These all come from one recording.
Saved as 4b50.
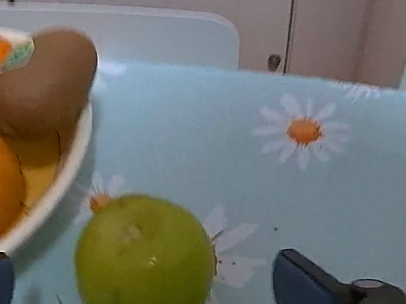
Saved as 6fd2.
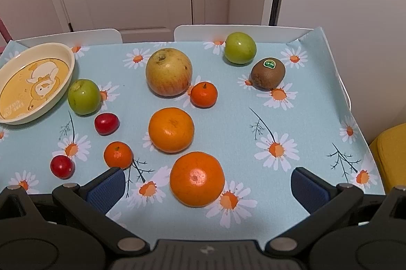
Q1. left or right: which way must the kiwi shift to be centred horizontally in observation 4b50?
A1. right

